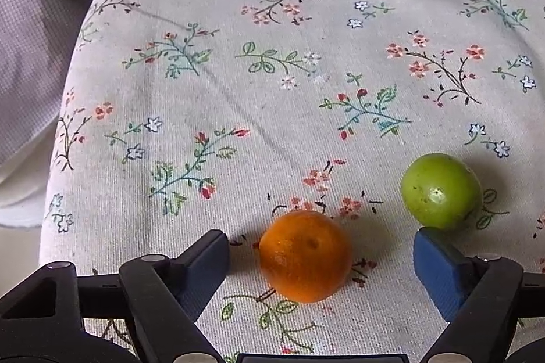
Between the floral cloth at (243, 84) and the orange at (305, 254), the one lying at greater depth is the floral cloth.
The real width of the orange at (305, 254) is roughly 33 mm.
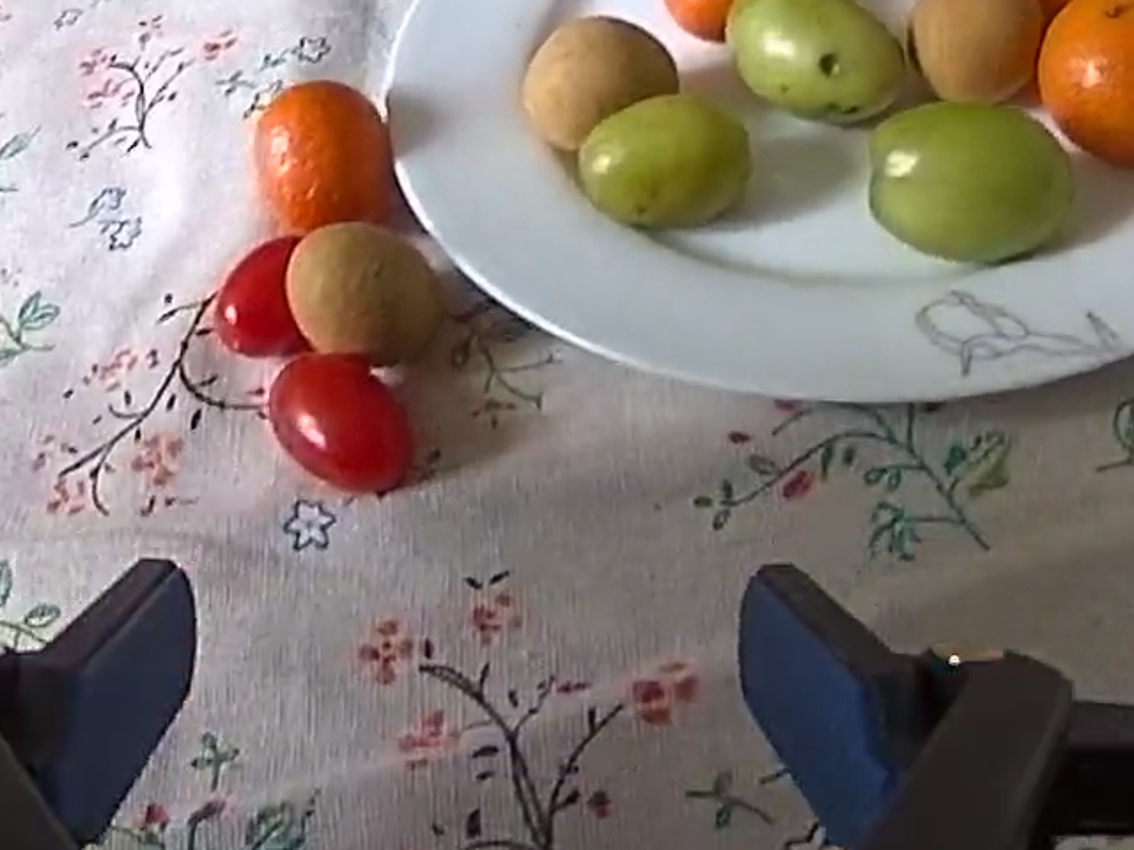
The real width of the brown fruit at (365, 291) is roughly 29 mm.
